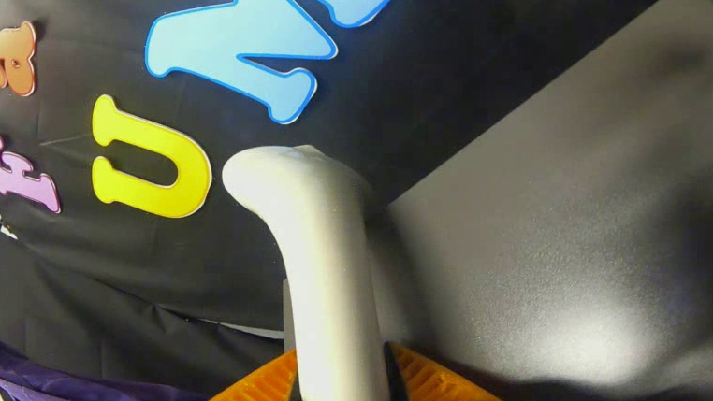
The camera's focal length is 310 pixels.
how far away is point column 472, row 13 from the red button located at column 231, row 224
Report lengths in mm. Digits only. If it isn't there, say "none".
none
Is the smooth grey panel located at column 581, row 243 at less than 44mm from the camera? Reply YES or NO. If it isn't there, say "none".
NO
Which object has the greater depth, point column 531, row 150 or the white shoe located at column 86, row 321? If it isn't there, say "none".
none
